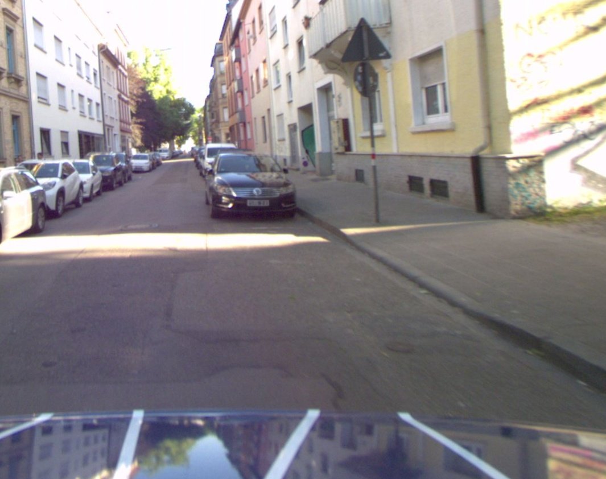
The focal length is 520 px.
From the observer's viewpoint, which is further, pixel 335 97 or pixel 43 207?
pixel 335 97

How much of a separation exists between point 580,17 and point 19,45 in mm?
19225

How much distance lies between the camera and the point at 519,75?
8.79m

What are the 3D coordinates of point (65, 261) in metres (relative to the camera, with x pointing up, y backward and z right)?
(-0.44, -7.77, -3.74)

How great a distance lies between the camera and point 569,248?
765 centimetres

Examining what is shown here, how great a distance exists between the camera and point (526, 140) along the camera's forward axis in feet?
29.5

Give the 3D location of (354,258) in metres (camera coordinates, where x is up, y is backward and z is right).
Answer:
(-0.24, -8.12, 0.62)

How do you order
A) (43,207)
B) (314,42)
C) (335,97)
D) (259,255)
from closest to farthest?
1. (259,255)
2. (43,207)
3. (314,42)
4. (335,97)

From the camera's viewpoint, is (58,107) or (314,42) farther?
(58,107)

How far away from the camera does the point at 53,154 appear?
24.1 meters

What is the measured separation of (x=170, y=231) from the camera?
10112 millimetres

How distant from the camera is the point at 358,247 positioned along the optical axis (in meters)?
8.50

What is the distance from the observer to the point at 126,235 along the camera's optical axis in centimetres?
970

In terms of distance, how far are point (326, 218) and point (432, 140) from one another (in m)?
2.67

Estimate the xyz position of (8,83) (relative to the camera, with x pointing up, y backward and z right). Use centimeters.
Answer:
(593, -1765, -1140)

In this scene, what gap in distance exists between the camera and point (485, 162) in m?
9.34

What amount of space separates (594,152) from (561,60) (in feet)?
4.72

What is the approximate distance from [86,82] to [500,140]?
30747 mm

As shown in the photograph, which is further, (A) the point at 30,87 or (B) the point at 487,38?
(A) the point at 30,87

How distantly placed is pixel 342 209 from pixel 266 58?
20.6 meters

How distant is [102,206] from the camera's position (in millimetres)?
15454

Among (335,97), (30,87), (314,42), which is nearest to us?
(314,42)

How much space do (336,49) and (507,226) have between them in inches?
275
